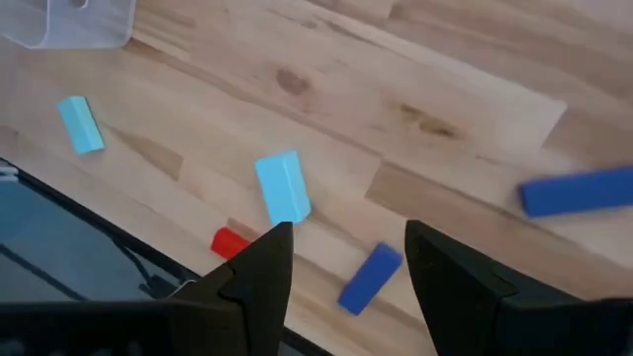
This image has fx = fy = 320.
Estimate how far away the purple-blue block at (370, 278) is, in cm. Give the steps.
Real span ≈ 2.6 cm
Opposite edges: (359, 270), (381, 287)
Span in the image = √((381 - 359)² + (287 - 270)²) = 28 px
Depth = focal length × real span / span in the image = 320 × 2.6 / 28 = 29.7 cm
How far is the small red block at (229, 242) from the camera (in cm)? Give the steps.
Real span ≈ 2.8 cm
Opposite edges: (221, 255), (235, 233)
Span in the image = √((235 - 221)² + (255 - 233)²) = 26 px
Depth = focal length × real span / span in the image = 320 × 2.8 / 26 = 34.5 cm
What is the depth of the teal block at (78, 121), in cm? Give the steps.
Real span ≈ 6.3 cm
Opposite edges: (69, 97), (90, 152)
Span in the image = √((90 - 69)² + (152 - 97)²) = 59 px
Depth = focal length × real span / span in the image = 320 × 6.3 / 59 = 34.2 cm
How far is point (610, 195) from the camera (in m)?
0.230
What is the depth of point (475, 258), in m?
0.076
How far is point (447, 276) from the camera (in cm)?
7.6
